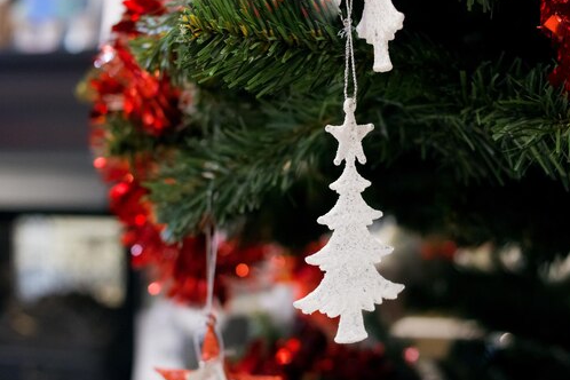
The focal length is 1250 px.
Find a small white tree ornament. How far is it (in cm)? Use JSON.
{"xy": [349, 243], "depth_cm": 61.2}
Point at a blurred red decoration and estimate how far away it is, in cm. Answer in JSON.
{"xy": [232, 373], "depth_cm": 77.1}
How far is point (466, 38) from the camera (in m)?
0.719
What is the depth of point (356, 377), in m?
0.933
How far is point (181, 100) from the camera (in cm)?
74.3
